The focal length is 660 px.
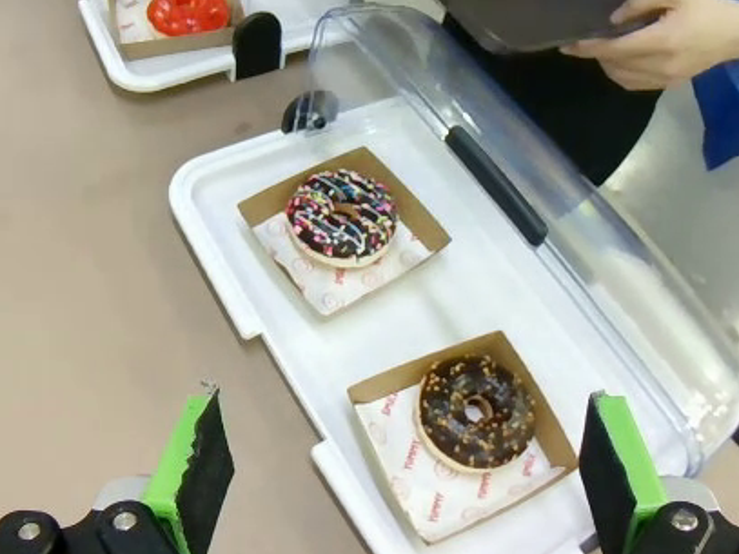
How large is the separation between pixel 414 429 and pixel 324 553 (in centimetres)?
11.6

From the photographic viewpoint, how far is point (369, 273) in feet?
1.796

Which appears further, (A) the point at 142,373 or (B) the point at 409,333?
(B) the point at 409,333

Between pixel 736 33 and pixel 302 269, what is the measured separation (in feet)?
1.359

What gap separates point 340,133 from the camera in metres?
0.630

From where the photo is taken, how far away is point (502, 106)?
464 millimetres

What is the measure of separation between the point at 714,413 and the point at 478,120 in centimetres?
24.9

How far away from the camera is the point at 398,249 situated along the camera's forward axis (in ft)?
1.846

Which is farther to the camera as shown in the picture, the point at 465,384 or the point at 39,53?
the point at 39,53

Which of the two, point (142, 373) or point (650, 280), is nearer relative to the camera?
point (650, 280)

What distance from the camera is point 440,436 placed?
47.4 centimetres

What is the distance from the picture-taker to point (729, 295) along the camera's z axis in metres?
1.864

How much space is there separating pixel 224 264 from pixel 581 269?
28.5 centimetres

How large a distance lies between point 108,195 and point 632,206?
5.836 feet

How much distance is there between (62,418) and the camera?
45.9 cm

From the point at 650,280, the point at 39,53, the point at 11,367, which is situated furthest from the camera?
the point at 39,53

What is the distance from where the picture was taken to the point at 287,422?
0.493 m

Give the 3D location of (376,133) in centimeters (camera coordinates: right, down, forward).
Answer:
(0.7, -14.3, 65.0)

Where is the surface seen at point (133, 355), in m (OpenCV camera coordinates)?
(-0.186, 0.063, 0.497)

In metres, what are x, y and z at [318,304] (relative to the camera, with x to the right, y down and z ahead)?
(-0.041, 0.022, 0.530)

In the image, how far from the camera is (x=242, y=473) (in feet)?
1.527

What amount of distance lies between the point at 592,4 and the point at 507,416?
36.7 cm

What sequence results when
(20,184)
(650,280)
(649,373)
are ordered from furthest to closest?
(20,184), (650,280), (649,373)
